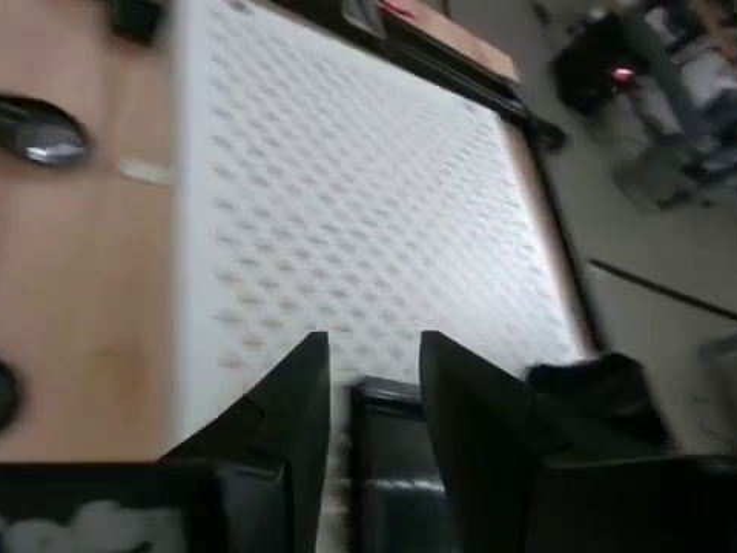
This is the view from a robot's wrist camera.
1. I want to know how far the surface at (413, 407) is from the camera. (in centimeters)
18.3 centimeters
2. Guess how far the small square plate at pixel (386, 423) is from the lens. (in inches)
6.9 inches
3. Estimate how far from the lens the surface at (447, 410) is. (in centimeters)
9.5 centimeters
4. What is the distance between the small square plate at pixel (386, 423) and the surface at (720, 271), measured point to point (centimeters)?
414.5 centimeters
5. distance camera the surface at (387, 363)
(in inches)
7.9 inches
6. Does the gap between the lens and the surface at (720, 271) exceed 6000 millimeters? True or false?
false
